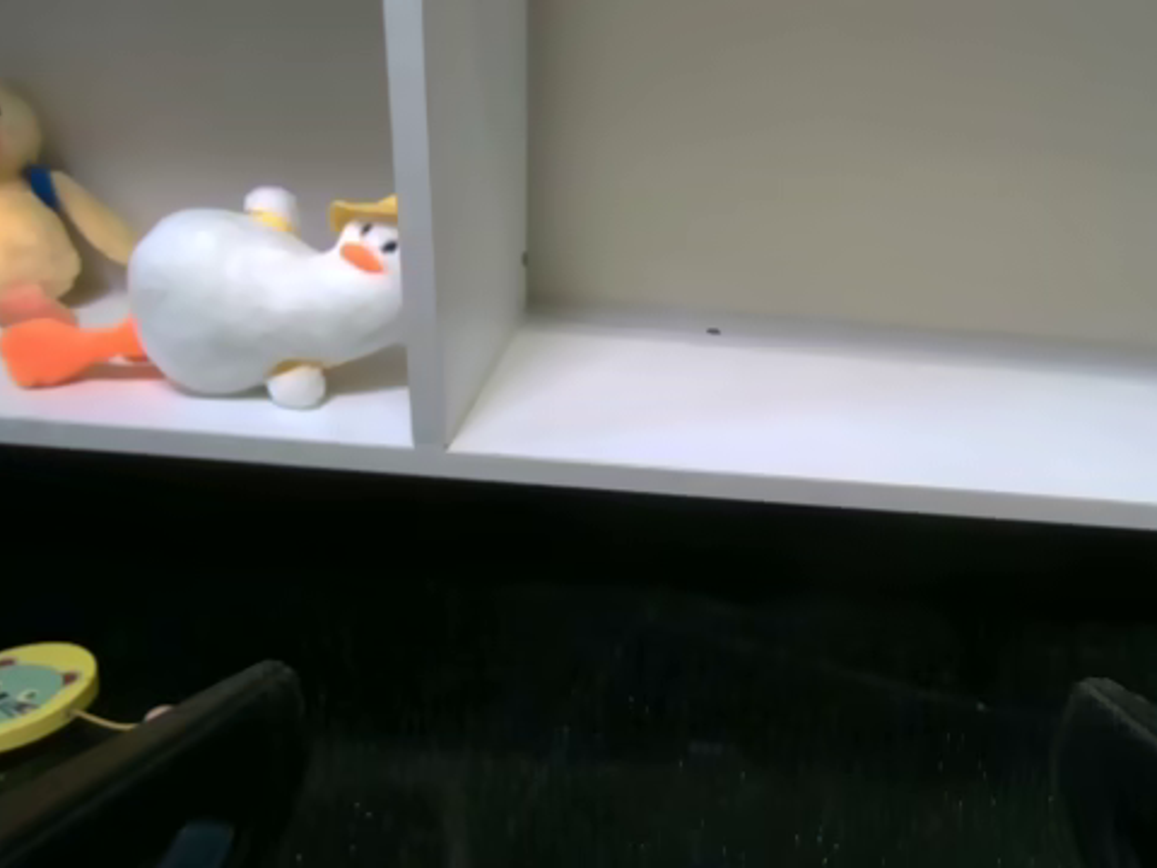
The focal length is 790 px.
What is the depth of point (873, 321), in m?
0.520
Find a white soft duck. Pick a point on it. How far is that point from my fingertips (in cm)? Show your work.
Where the fingertips would meet: pixel (691, 675), depth ≈ 9.8 cm
White soft duck: pixel (261, 309), depth ≈ 34.7 cm
Forward = object depth - fingertip depth = 34.7 - 9.8 = 24.9 cm
Right of the fingertips ≈ -19.0 cm
Down from the fingertips ≈ -8.8 cm
Total distance = √(forward² + right² + down²) = √(24.9² + (-19.0)² + (-8.8)²) = 32.5 cm
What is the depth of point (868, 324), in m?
0.519
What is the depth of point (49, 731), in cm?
29.0
